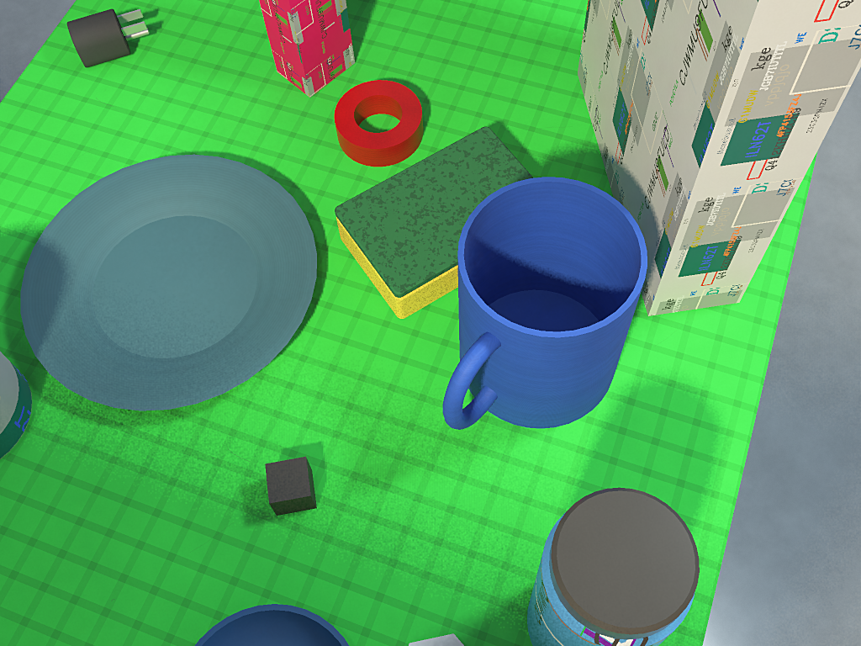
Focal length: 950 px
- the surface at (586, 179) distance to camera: 0.62 metres
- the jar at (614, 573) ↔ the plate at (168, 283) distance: 0.34 metres
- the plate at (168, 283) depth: 0.59 metres
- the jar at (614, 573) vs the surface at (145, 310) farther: The surface at (145, 310)
